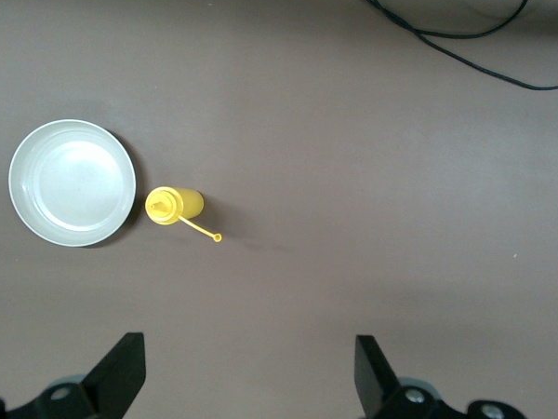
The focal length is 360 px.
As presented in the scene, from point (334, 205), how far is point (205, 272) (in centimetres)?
23.8

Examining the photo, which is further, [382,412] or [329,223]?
[329,223]

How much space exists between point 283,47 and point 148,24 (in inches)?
8.64

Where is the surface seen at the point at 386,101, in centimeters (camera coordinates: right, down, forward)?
(17.4, -17.4, 58.4)

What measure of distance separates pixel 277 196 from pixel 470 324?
389mm

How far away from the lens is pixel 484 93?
1.921ft

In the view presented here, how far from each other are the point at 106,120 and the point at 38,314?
343mm

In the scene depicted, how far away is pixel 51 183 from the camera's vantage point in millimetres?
575

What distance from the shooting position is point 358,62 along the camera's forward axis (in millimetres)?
580

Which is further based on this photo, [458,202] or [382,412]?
[458,202]

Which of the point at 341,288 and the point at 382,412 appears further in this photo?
the point at 341,288

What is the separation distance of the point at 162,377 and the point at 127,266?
197 mm

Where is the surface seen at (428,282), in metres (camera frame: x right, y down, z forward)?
(0.249, 0.122, 0.598)

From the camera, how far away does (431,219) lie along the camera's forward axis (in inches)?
23.37

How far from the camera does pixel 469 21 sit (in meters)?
0.580

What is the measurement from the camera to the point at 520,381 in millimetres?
608

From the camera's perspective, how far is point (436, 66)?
0.582 meters

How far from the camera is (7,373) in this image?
1.961 feet

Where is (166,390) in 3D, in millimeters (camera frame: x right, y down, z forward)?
(-192, 307, 603)

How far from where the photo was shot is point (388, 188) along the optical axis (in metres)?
0.590

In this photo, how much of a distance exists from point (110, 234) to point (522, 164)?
677 millimetres
